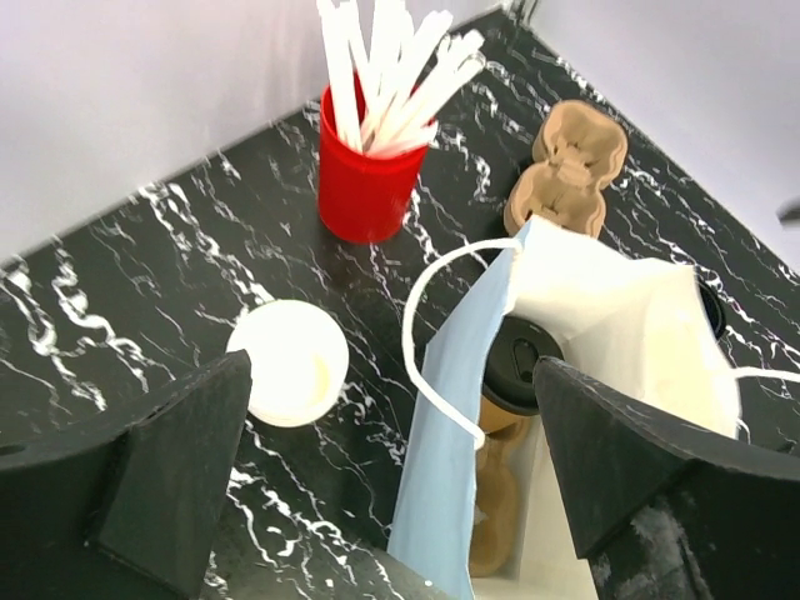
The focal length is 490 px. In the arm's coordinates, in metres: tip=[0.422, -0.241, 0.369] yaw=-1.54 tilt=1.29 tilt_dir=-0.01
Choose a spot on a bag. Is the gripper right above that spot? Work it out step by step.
Bag: at (626, 321)
Spot straight below the gripper: (336, 472)
Offset right in the image ≈ 0.197 m
Offset up in the image ≈ 0.094 m
Image right, in the arm's axes = (cos(yaw), sin(yaw)) = (cos(-1.54), sin(-1.54)) = (0.031, -1.000)
Image up, in the arm's axes = (-sin(yaw), cos(yaw)) = (1.000, 0.031)
Move = offset right · image right + offset up · image up = 0.197 · (0.031, -1.000) + 0.094 · (1.000, 0.031) = (0.100, -0.194) m
Target = tip + move = (0.422, -0.241) + (0.100, -0.194) = (0.522, -0.435) m
Length of the move = √(0.100² + (-0.194)²) = 0.218 m
Lined up (within 0.02 m)? 0.218 ≥ 0.02, so no
